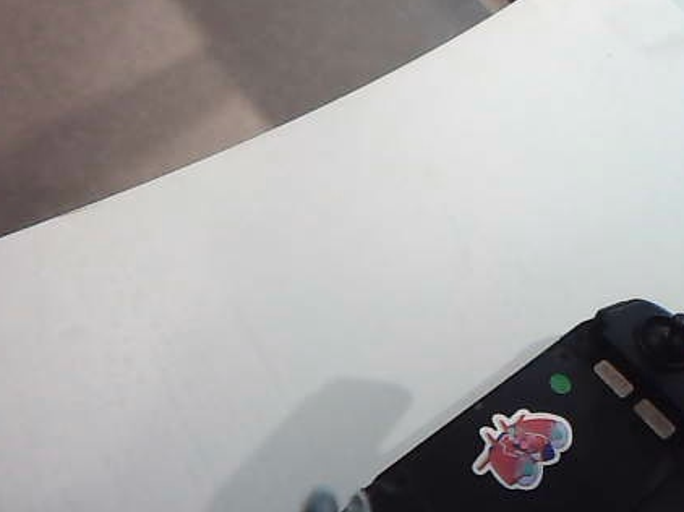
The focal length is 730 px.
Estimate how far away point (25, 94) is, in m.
1.370
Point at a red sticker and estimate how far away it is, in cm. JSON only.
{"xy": [527, 439], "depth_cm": 33.5}
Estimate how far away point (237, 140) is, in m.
1.420
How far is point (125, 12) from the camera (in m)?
1.537
